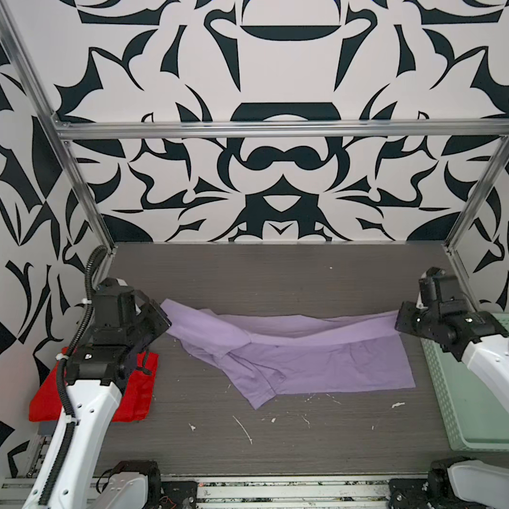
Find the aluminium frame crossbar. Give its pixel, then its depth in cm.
(289, 128), 91.4 cm
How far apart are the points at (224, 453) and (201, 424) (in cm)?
8.7
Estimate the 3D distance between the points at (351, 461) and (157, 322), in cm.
52.5
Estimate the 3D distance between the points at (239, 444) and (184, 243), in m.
0.695
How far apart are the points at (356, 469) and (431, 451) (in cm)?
17.5
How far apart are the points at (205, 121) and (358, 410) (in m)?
0.831
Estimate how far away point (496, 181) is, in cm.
105.3
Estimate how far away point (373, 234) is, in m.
1.264
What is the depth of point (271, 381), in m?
0.915
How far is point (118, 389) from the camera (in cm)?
52.6
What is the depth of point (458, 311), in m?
0.627
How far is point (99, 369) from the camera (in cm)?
50.8
